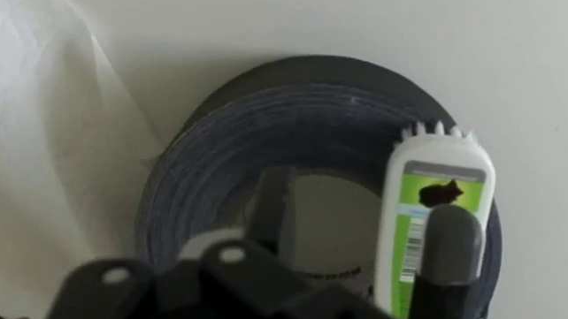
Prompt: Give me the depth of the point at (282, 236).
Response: 0.131 m

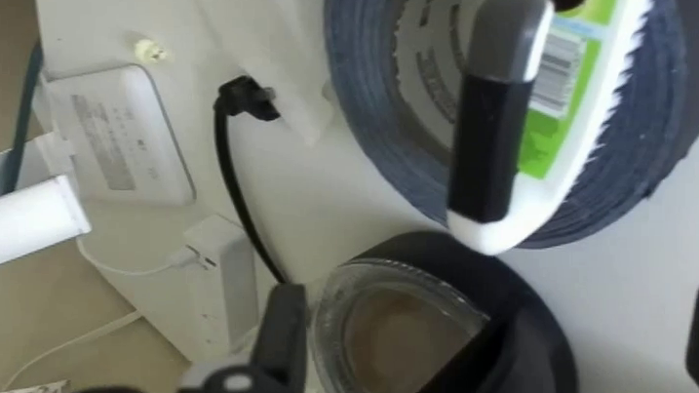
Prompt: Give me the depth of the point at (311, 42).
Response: 0.339 m

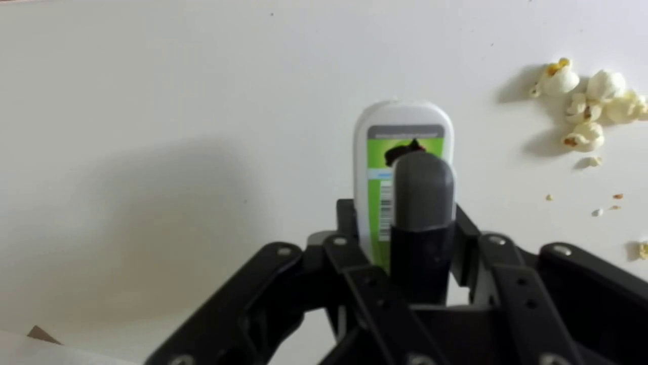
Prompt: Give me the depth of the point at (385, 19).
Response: 0.203 m

